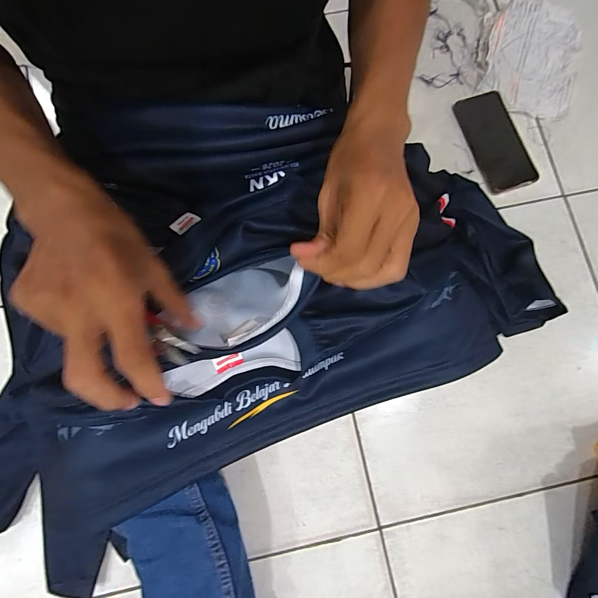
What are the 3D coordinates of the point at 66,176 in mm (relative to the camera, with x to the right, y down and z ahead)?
(-166, -88, 239)

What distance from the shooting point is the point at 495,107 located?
528 mm

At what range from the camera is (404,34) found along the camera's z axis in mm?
280

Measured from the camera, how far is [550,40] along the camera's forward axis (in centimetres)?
53.1

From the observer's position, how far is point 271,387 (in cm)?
34.9

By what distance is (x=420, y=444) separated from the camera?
458 mm

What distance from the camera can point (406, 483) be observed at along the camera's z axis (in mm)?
448

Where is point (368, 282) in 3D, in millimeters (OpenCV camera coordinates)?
(51, -12, 244)

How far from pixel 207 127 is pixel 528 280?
45.2 centimetres

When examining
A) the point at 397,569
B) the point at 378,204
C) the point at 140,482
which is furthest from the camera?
the point at 397,569

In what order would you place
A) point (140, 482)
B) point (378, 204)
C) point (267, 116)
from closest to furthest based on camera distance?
point (378, 204), point (140, 482), point (267, 116)

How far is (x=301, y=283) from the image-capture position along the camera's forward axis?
0.260m

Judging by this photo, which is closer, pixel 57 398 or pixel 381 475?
pixel 57 398

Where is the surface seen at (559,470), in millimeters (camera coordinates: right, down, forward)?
(345, 227, 443)

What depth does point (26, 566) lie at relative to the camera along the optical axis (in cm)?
42.9

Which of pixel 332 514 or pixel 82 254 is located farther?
pixel 332 514

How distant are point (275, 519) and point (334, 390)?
0.218 metres

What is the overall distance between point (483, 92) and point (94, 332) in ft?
2.080

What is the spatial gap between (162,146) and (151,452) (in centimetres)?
30.3

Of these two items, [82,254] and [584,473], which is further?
[584,473]

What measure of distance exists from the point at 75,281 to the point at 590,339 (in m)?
0.616

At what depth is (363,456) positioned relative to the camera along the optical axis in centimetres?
45.3

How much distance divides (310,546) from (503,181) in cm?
58.5
